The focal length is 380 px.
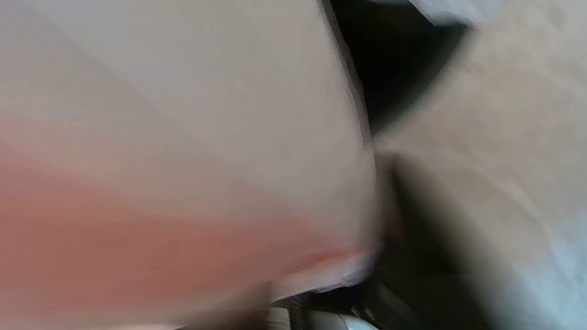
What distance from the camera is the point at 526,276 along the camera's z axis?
0.571m

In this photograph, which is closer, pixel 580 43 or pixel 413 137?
pixel 580 43

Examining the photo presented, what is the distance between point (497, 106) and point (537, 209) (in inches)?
6.70

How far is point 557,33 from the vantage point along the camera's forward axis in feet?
1.266

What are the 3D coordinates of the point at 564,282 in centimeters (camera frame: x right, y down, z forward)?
(41.8, 18.0, 55.8)

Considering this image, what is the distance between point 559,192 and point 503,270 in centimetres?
16.3

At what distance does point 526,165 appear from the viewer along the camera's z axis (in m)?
0.474

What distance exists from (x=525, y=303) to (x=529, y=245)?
13.7 centimetres

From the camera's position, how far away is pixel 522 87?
1.394 feet

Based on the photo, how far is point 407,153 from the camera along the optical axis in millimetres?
503

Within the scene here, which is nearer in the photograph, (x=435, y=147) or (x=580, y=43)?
(x=580, y=43)

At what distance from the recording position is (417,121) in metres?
0.483

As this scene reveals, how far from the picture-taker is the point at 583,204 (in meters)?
0.481

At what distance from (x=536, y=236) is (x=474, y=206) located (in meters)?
0.102

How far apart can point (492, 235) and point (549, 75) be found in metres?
0.247

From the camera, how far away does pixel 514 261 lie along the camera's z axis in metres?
0.562

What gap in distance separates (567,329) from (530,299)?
9.2 centimetres

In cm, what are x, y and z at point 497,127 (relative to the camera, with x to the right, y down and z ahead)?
(25.2, -4.7, 45.8)

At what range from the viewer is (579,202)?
481mm

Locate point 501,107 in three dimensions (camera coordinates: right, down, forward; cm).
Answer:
(24.9, -6.9, 44.4)
